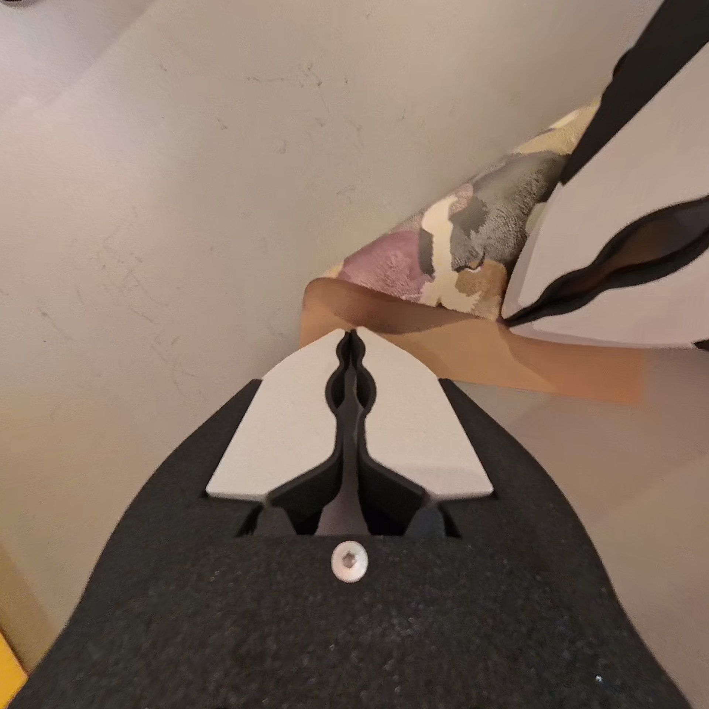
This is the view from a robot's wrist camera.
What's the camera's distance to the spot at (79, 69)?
About 0.177 metres.
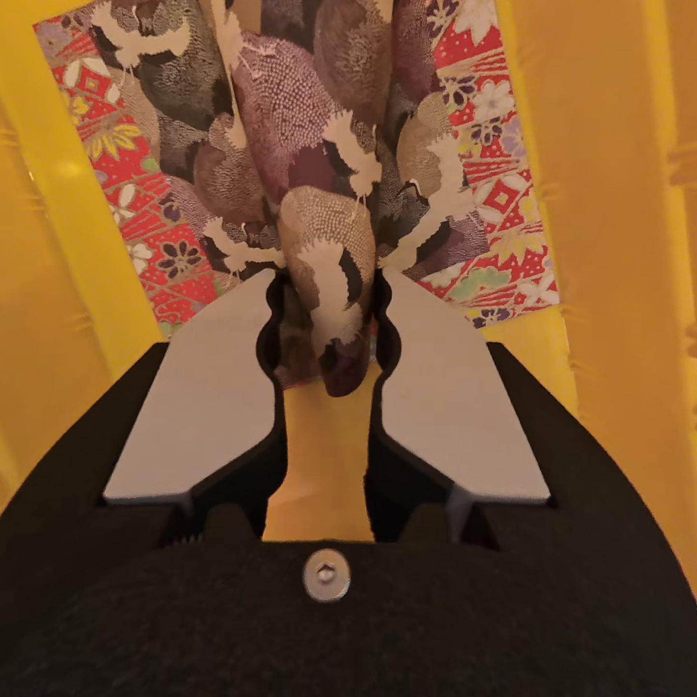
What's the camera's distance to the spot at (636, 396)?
About 0.136 metres.
